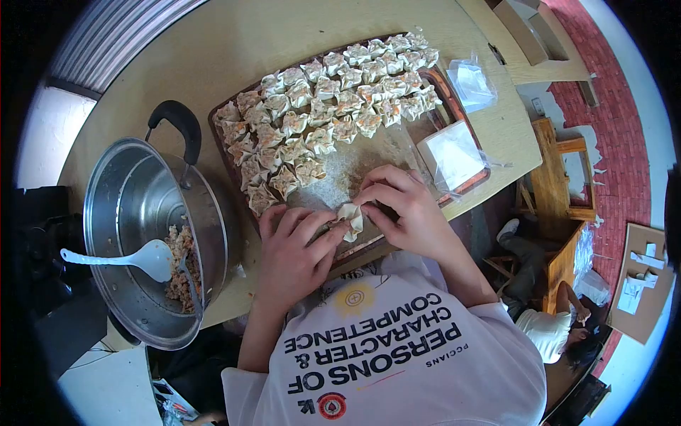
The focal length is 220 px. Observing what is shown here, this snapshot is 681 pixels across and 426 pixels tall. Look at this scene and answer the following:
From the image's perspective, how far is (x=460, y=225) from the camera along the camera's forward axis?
1473mm

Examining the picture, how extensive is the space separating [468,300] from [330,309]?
0.22 meters

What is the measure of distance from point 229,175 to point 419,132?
284 millimetres

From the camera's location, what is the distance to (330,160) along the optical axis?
0.28 meters

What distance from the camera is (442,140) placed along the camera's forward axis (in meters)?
0.27

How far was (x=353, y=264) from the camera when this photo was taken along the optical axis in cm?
32.3

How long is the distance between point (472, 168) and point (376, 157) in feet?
0.48

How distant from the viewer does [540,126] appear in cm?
91.8

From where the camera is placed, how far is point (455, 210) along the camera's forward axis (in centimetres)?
33.2

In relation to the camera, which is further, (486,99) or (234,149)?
(486,99)

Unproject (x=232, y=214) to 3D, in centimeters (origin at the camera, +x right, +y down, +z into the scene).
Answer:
(-16.8, -0.5, 28.0)

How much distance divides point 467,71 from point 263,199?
1.360 ft

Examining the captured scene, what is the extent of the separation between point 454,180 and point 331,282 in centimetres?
23.7

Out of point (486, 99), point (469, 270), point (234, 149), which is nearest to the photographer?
point (234, 149)

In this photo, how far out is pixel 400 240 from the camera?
25.7 centimetres

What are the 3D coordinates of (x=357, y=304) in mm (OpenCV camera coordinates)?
(9, 102, 242)

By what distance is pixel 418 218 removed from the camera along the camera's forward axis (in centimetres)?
23.4

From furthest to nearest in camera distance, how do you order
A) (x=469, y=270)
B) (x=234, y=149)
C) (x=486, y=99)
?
1. (x=486, y=99)
2. (x=469, y=270)
3. (x=234, y=149)

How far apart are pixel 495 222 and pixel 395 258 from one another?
5.040ft

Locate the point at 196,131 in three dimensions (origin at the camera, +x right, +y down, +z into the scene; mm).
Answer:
(-135, -76, 145)

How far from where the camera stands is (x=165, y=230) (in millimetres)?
271
